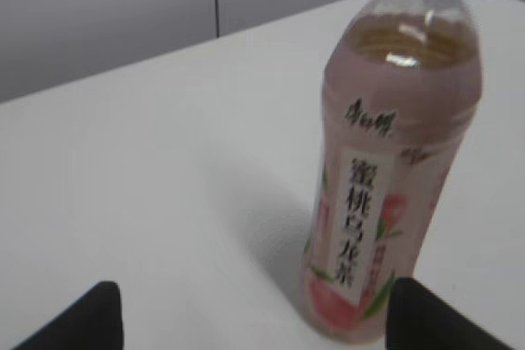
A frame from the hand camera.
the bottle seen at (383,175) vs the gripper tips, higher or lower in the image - Higher
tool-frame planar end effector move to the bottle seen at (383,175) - Right 54 mm / up 10 mm
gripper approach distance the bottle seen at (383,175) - 76 mm
